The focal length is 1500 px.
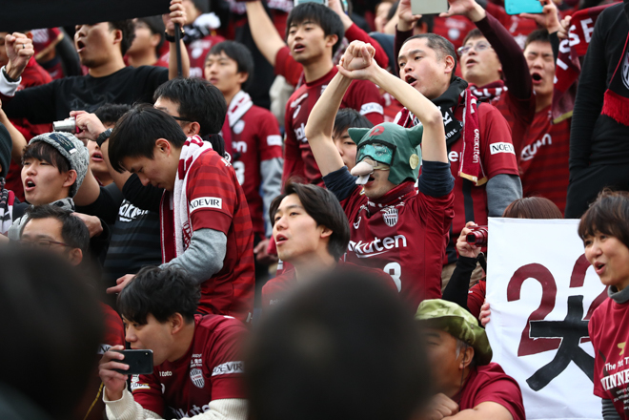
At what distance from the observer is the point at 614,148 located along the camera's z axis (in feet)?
29.2

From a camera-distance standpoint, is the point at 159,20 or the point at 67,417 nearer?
the point at 67,417

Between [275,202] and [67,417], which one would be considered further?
[275,202]

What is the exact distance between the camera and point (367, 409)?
2541mm

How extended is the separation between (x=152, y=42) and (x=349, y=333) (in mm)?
12132

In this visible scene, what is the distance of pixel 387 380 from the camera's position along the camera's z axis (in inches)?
101

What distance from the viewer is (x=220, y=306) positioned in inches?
308

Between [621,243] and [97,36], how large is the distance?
20.6 feet

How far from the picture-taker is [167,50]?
1655 centimetres

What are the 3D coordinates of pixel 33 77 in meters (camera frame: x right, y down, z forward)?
(-2.46, -1.15, 13.10)

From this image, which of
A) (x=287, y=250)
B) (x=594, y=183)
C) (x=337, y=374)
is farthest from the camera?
(x=594, y=183)

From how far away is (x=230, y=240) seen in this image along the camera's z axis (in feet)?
26.1

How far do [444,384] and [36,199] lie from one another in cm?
376

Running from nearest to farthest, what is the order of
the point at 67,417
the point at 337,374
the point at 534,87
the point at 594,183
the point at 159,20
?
the point at 337,374, the point at 67,417, the point at 594,183, the point at 534,87, the point at 159,20

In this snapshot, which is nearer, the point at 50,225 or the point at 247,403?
the point at 247,403

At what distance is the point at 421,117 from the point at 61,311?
485cm

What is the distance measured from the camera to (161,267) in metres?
6.99

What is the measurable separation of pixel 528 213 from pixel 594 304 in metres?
0.93

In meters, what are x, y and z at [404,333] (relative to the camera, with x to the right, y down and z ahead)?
(0.16, 0.22, 2.62)

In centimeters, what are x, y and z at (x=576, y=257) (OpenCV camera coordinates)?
(133, 24, 763)

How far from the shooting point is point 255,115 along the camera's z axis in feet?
43.0

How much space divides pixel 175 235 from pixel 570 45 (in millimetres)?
3696

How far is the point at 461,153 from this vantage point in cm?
890
